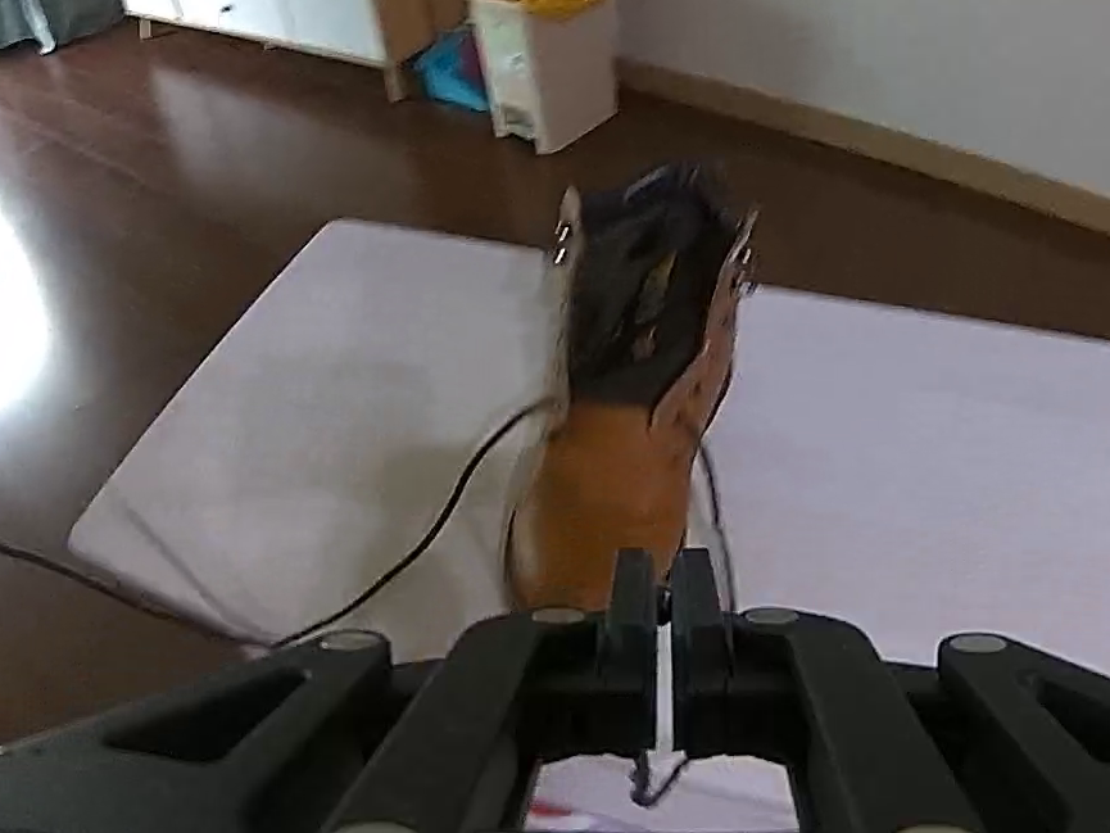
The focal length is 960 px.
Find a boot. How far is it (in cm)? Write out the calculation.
Location: (653, 261)
Opposite edges: (554, 377), (718, 404)
Apparent span = √((718 - 554)² + (404 - 377)²) = 166 px
Real span ≈ 9.8 cm
Distance from the camera = focal length × real span / apparent span = 960 × 9.8 / 166 = 56.7 cm
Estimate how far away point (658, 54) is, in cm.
216.1
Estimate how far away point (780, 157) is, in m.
2.049
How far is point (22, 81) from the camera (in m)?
2.830
